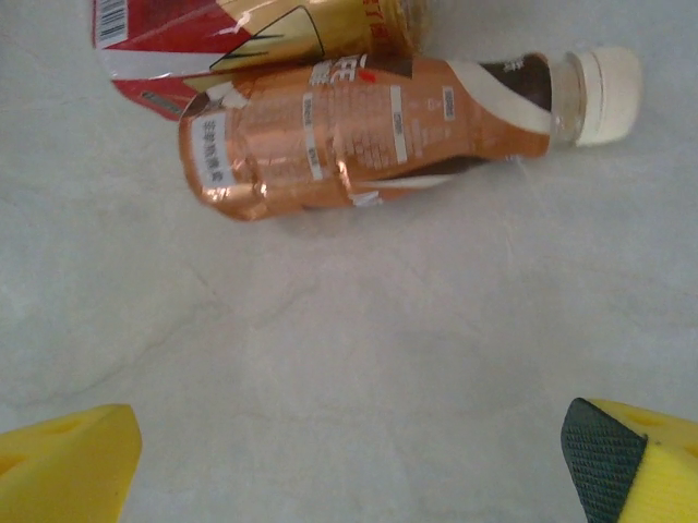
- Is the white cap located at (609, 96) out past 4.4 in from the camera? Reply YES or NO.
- YES
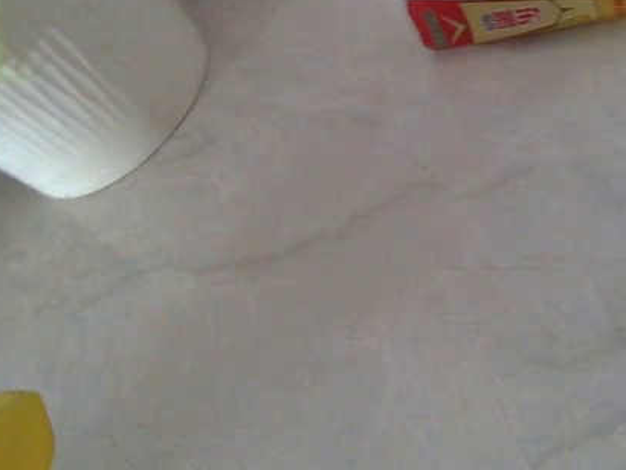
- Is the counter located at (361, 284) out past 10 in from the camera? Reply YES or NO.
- YES
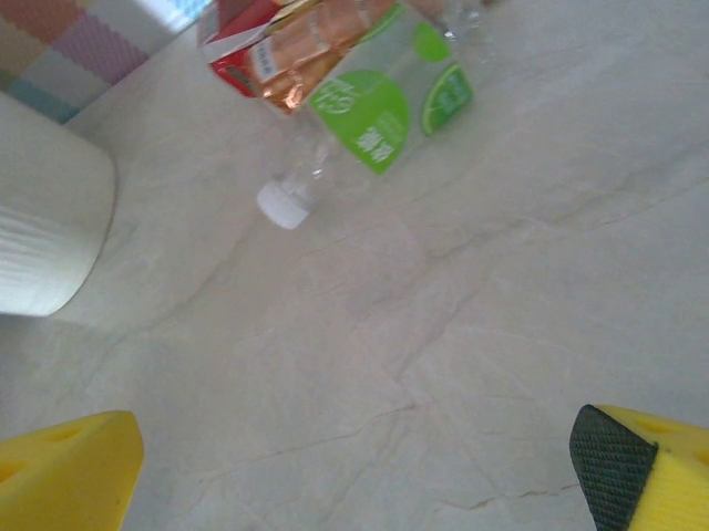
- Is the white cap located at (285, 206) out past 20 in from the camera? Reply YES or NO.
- NO
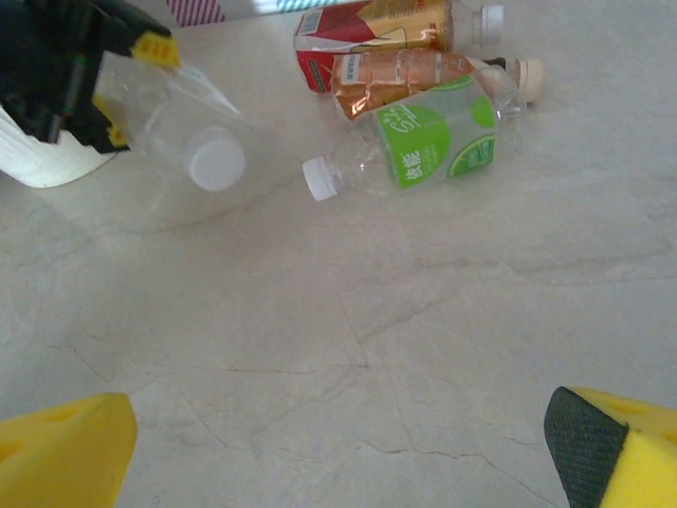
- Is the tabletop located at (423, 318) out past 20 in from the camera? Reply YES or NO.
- NO
